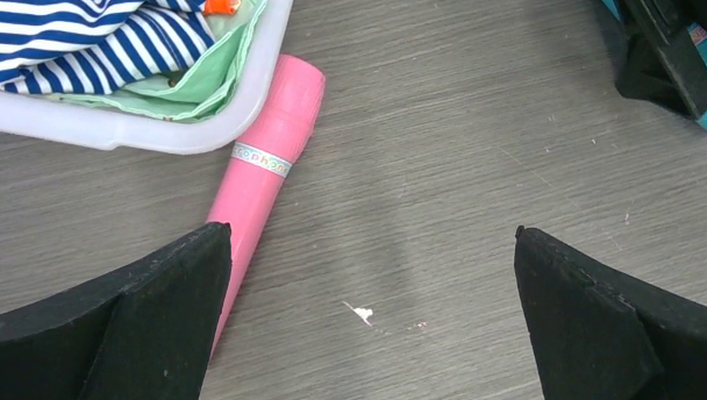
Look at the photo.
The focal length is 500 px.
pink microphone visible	yes
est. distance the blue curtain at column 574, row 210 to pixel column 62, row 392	not found
